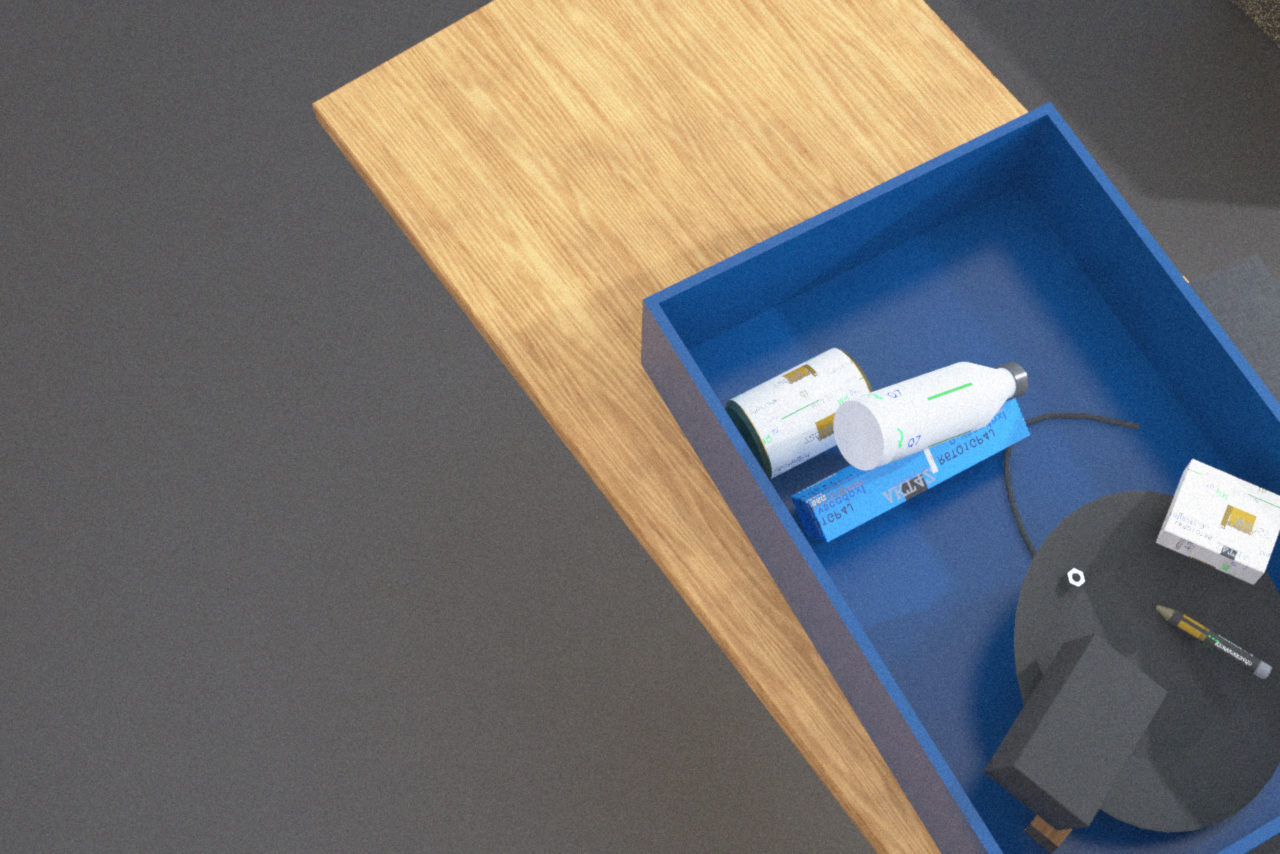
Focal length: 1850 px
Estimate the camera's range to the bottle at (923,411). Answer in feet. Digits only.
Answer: 4.7
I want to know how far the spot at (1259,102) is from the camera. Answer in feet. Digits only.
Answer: 8.9
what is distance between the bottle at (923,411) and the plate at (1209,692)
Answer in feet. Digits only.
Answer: 1.1
